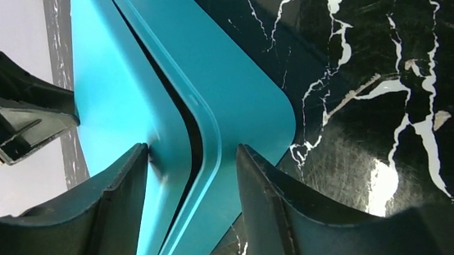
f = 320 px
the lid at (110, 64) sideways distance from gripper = left by 0.048 meters
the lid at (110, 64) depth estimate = 0.187 meters
